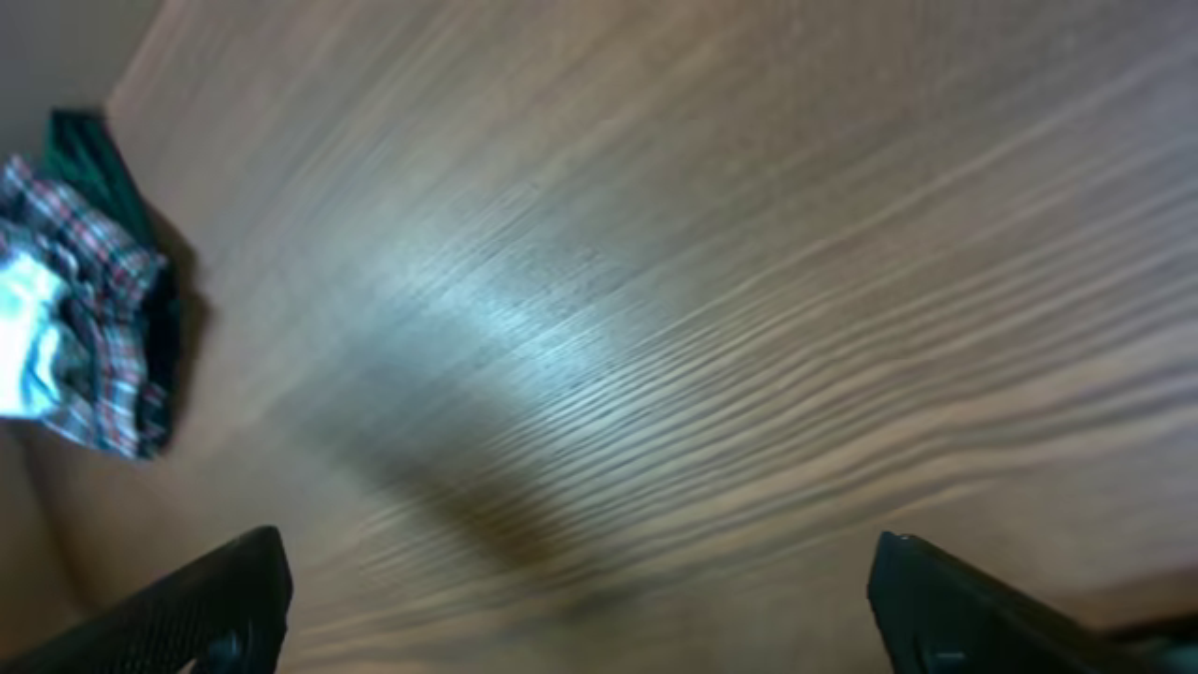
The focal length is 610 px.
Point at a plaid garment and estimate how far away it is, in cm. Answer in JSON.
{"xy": [94, 255], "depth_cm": 56.5}
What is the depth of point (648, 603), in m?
0.403
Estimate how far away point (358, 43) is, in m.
0.458
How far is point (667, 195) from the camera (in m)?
0.363
